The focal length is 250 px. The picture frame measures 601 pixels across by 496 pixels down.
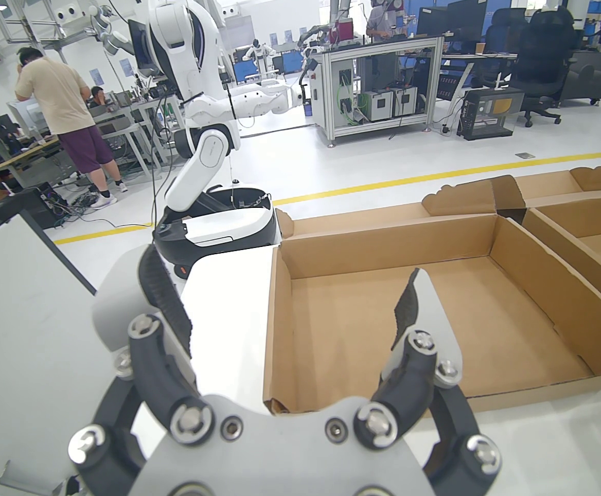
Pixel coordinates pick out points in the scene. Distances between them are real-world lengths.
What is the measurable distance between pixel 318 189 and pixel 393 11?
2.326m

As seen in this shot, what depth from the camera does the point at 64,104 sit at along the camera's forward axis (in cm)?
192.3

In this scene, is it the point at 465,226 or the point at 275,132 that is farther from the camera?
the point at 275,132

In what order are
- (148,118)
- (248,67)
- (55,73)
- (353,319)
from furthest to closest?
(248,67)
(148,118)
(55,73)
(353,319)

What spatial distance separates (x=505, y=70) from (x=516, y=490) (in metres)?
3.883

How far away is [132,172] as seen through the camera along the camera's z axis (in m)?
3.259

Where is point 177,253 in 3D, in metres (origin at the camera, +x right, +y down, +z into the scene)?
(-0.654, 0.031, 1.260)

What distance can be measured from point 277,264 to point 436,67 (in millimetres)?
3346

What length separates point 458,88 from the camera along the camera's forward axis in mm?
2653

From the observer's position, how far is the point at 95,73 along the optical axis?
12.461ft

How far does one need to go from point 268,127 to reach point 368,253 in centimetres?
400.2

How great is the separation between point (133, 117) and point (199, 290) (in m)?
3.715

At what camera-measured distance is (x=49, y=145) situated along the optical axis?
8.859 feet

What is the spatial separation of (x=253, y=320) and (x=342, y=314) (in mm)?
128

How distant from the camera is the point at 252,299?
385mm

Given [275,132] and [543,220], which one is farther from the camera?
[275,132]

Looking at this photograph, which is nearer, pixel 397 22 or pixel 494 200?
pixel 494 200

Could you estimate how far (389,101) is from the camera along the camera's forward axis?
2782mm

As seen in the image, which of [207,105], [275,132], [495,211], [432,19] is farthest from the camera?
[275,132]

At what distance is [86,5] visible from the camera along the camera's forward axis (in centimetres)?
265.7

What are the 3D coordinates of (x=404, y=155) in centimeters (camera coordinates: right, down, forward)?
(101.1, -90.6, 247.5)

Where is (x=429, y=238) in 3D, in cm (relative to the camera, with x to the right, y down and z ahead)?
(18.7, -1.4, 36.8)

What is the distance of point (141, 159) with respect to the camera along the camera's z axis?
2960 millimetres
